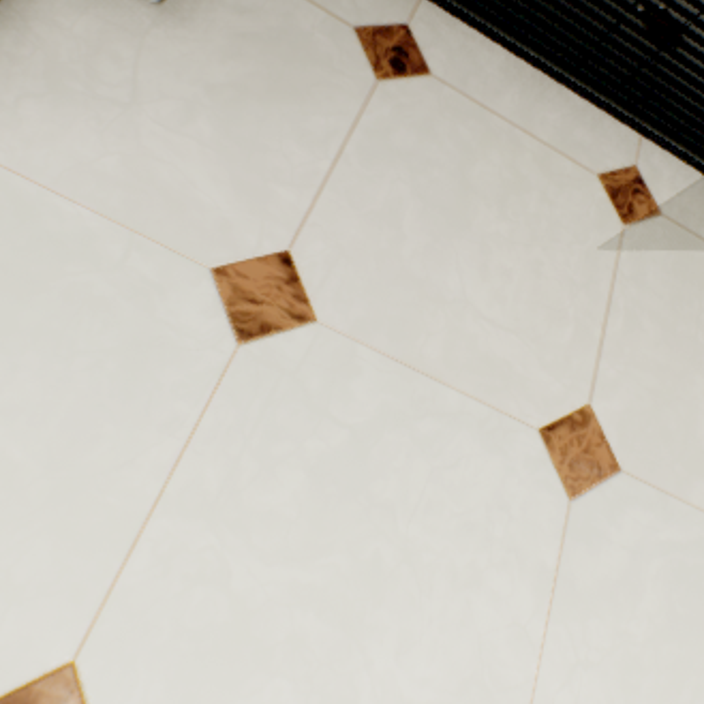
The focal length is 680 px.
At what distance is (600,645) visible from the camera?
4.52 feet

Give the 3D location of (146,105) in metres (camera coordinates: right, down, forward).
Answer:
(-0.41, -0.50, 1.40)

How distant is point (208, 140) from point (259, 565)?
820 mm

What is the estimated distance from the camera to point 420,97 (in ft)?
5.34

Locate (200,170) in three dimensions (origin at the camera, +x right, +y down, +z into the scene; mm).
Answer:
(-298, -373, 1393)

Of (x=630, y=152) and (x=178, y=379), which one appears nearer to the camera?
(x=178, y=379)

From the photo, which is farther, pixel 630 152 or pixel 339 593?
pixel 630 152

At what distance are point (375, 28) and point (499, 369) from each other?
0.91m

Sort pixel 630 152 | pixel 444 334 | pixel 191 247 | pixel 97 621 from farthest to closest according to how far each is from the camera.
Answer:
pixel 630 152 > pixel 444 334 > pixel 191 247 > pixel 97 621

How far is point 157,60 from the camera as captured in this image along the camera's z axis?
1430 mm

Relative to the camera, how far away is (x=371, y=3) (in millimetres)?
1664

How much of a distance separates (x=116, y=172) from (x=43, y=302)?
0.28 metres

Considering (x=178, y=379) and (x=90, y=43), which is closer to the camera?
(x=178, y=379)

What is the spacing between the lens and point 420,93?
1631 mm

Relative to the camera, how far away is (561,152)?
1.73 metres

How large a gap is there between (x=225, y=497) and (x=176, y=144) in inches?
27.1

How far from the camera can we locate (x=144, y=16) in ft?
4.76

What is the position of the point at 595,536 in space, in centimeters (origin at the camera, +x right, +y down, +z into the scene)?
(52, 38, 144)

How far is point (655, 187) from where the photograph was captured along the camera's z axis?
1.81 meters

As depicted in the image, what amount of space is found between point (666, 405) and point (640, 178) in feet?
2.14

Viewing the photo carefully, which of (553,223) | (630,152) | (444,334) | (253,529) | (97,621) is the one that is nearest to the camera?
(97,621)

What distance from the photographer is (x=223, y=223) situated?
54.2 inches

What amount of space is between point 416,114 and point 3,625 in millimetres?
1250
